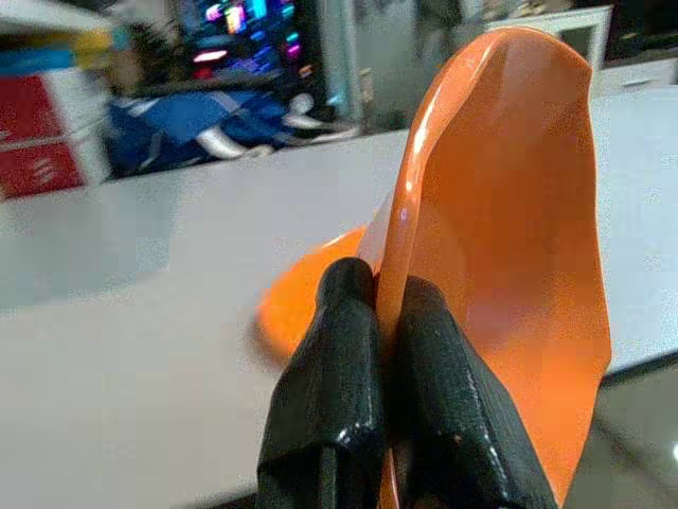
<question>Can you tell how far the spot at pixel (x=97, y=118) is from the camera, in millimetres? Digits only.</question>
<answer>861</answer>
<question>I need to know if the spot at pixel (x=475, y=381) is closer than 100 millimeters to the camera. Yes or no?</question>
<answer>yes</answer>
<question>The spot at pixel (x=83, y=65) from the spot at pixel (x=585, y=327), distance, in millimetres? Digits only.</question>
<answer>1027</answer>
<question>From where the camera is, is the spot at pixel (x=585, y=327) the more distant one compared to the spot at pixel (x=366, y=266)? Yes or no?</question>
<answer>yes</answer>
